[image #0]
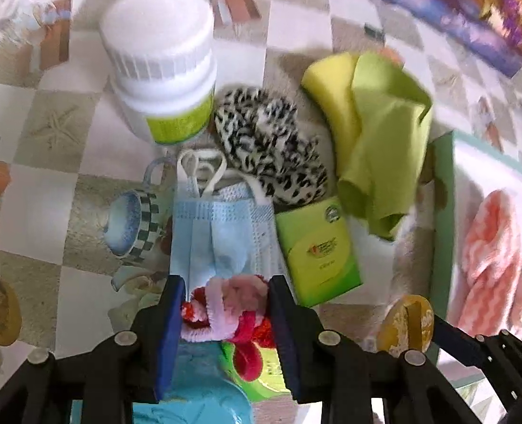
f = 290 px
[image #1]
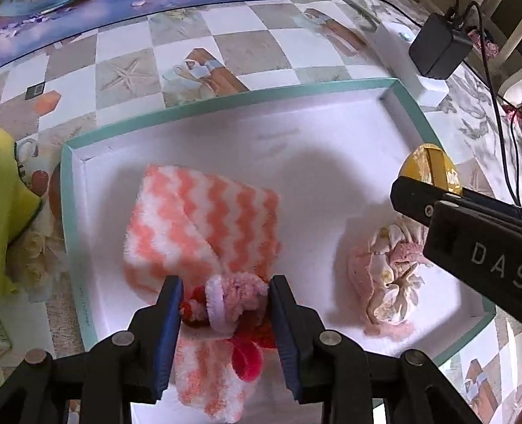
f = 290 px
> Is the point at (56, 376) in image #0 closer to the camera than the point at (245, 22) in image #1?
Yep
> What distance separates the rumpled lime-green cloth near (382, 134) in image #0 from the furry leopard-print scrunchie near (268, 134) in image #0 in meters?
0.077 m
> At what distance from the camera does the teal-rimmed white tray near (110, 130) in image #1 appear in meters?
0.184 m
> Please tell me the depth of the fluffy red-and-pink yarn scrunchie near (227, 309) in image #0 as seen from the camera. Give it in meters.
0.104 m
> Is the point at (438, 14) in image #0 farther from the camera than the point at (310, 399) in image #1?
Yep
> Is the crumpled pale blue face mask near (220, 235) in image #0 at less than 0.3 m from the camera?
Yep
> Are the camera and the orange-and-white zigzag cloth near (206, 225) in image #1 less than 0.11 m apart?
Nope
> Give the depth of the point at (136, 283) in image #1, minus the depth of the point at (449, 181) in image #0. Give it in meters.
-0.075 m
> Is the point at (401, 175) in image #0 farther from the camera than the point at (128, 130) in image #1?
Nope
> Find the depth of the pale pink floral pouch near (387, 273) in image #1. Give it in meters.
0.176 m
